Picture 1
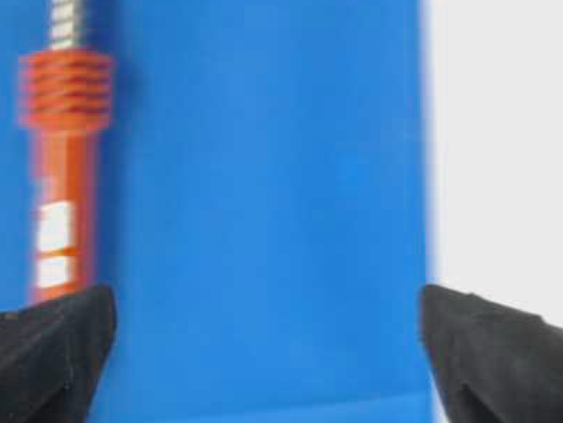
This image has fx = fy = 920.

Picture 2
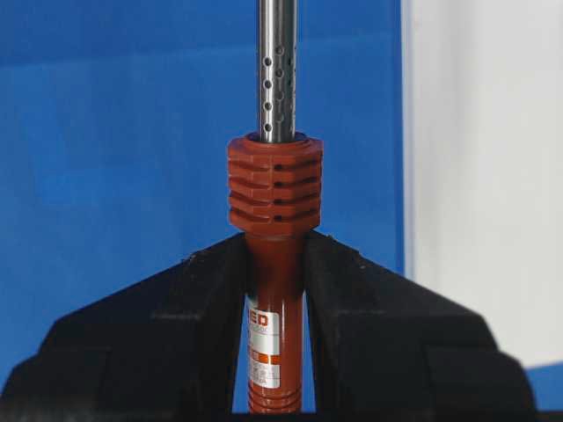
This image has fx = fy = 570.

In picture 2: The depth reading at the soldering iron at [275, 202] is 0.15 m.
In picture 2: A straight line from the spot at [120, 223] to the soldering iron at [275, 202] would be 0.18 m long.
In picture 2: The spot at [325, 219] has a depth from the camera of 0.32 m.
